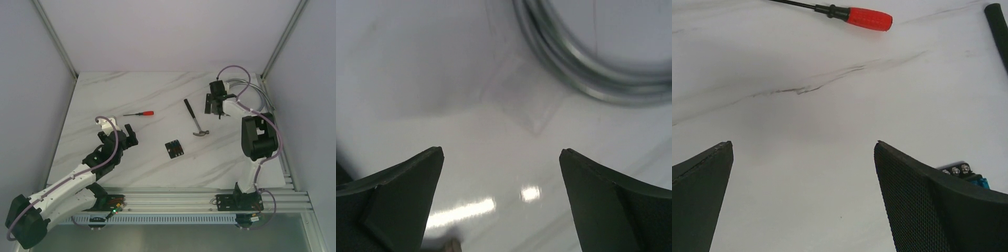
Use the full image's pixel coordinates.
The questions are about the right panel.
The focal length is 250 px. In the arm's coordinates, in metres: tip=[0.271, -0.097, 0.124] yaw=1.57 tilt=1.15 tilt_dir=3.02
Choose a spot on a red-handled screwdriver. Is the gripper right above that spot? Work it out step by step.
Red-handled screwdriver: pixel (841, 13)
Where the gripper would land: (767, 160)
Gap right in the picture ≈ 0.083 m
Gap up in the picture ≈ 0.179 m
Picture right, in the arm's axes = (cos(yaw), sin(yaw)) = (cos(1.57), sin(1.57)) = (0.001, 1.000)
Picture up, in the arm's axes = (-sin(yaw), cos(yaw)) = (-1.000, 0.001)
Move = gap right × picture right + gap up × picture up = 0.083 × (0.001, 1.000) + 0.179 × (-1.000, 0.001) = (-0.179, 0.083) m
New position = tip + move = (0.271, -0.097) + (-0.179, 0.083) = (0.092, -0.014) m
Length of the move = √((-0.179)² + 0.083²) = 0.197 m
Lined up (within 0.02 m)? 0.197 ≥ 0.02, so no
